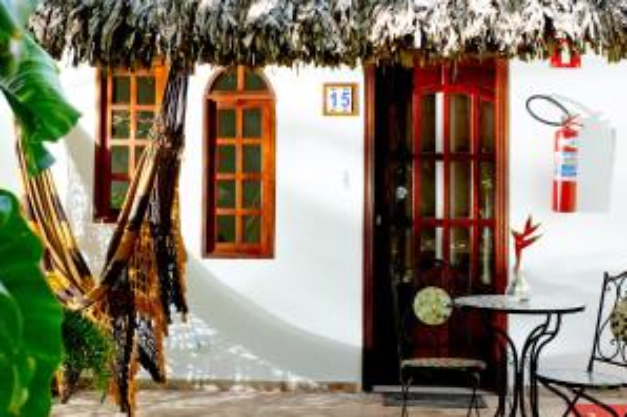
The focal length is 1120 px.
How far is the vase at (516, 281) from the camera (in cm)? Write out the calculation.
Edges: (521, 267), (521, 299)
Physical size ≈ 14.8 cm
Size in the image = 299 - 267 = 32 px
Distance = focal length · physical size / size in the image = 1120 · 14.8 / 32 = 518.0 cm
